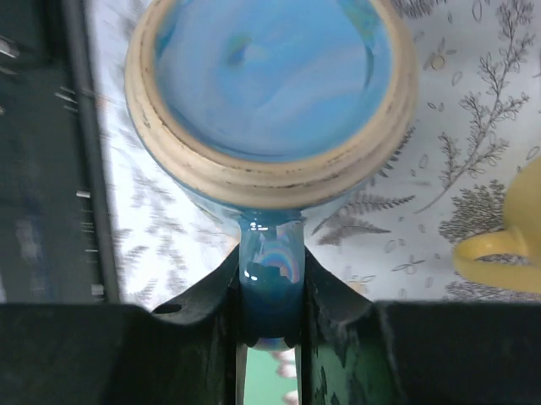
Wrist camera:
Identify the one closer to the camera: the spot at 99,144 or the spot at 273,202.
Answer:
The spot at 273,202 is closer.
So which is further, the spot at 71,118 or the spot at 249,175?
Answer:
The spot at 71,118, it's more distant.
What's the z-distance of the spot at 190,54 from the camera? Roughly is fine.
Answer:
Around 8 cm.
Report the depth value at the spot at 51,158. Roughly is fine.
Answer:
It's about 28 cm away.
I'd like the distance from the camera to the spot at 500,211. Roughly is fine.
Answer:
Roughly 20 cm.
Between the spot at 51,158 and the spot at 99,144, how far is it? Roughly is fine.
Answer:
roughly 5 cm
